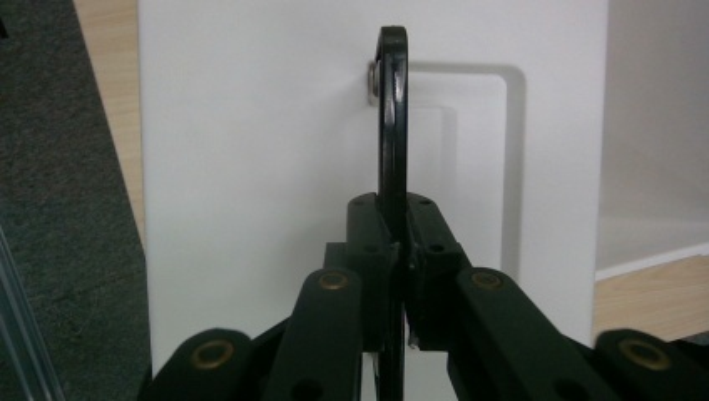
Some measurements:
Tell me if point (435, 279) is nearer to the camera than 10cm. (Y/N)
Y.
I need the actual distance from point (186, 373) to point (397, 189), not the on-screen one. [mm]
61mm.
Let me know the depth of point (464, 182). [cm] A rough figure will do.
18cm.
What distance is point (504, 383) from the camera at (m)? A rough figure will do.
0.05m.
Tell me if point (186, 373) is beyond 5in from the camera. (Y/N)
N.
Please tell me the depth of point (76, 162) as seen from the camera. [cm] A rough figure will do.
89cm.
